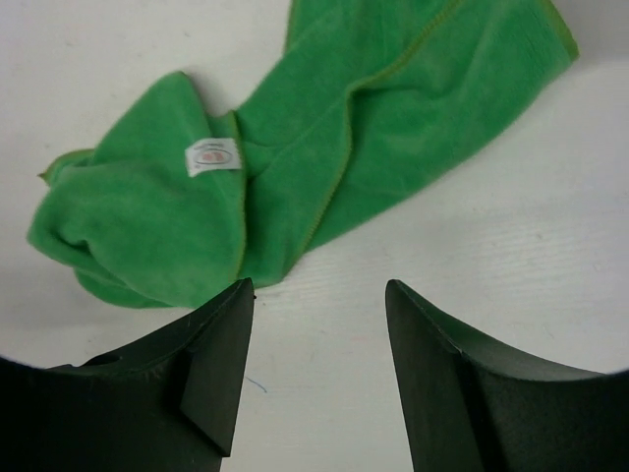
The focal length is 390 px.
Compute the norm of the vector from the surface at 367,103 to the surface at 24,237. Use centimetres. 35.4 cm
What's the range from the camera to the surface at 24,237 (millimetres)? 371 mm
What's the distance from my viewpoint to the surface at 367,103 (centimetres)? 23.5 cm
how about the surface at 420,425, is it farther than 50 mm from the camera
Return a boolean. True
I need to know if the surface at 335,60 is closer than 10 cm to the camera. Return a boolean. False
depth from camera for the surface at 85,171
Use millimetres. 261 mm
